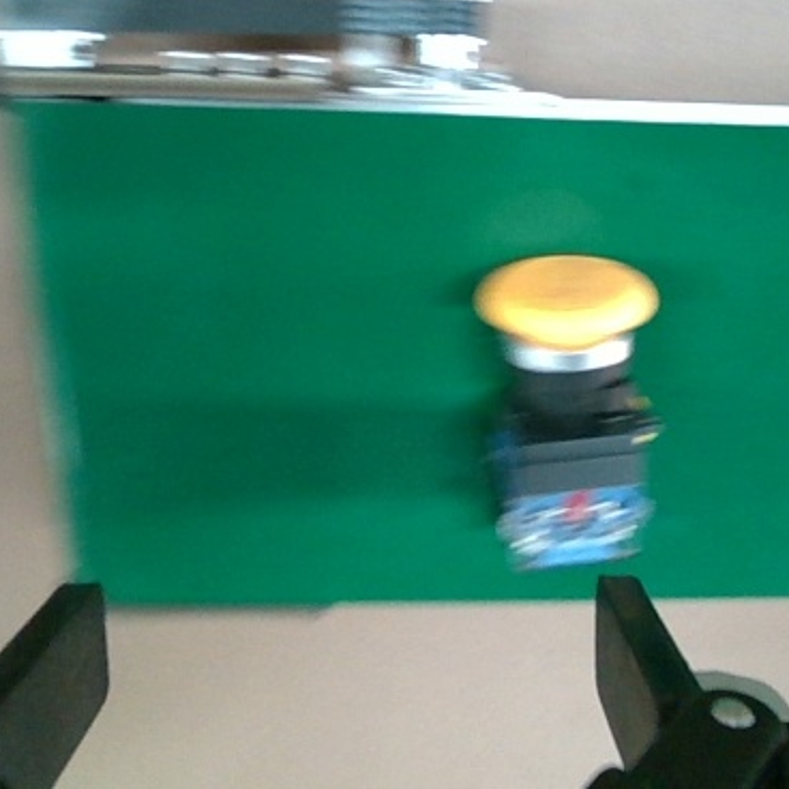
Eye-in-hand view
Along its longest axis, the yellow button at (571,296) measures 4.8 cm.
